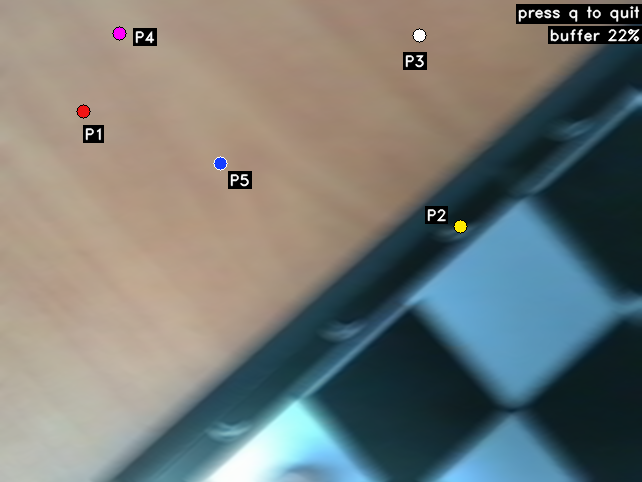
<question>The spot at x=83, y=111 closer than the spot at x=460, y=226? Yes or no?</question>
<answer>No.</answer>
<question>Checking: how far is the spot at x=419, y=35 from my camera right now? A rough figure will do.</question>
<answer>19 cm.</answer>
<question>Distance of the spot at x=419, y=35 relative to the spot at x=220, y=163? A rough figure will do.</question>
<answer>6 cm.</answer>
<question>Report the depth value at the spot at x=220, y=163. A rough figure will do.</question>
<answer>20 cm.</answer>
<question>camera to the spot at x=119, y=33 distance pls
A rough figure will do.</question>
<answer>20 cm.</answer>
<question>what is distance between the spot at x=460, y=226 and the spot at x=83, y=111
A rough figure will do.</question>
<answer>9 cm.</answer>
